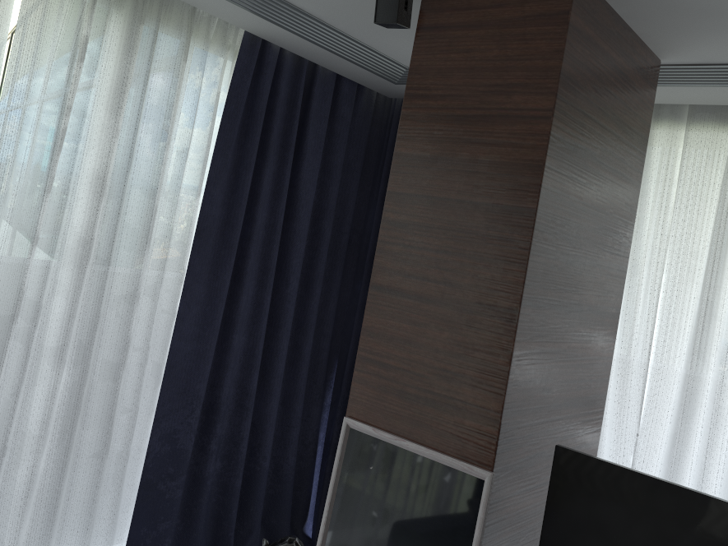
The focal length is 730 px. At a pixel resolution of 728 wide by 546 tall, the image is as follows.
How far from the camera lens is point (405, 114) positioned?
2.20 m

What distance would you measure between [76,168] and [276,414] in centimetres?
161

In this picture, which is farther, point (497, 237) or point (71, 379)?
point (71, 379)

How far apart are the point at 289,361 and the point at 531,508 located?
1.86 m

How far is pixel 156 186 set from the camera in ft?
9.54

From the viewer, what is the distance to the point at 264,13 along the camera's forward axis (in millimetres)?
2775

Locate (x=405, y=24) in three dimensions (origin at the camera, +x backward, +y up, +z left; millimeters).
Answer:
(-2222, 781, -132)

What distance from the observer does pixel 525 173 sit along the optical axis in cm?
194

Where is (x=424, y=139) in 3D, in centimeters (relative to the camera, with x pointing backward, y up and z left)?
(-215, 40, -18)

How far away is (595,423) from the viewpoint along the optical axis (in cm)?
251

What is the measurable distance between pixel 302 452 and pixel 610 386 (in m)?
1.66

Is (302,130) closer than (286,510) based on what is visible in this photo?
Yes

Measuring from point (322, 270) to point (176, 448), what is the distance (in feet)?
3.65

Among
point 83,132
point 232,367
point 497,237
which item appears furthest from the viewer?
point 232,367

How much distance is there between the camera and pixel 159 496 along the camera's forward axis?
325 cm

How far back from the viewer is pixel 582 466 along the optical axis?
1953mm

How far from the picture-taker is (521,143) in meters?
1.95

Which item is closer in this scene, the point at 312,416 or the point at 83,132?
the point at 83,132

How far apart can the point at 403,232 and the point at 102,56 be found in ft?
4.68

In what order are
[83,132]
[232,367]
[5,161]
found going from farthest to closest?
[232,367], [83,132], [5,161]

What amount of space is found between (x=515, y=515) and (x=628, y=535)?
32 cm

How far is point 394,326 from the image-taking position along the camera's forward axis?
216cm

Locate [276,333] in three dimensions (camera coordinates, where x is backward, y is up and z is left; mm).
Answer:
(-3627, -295, 431)
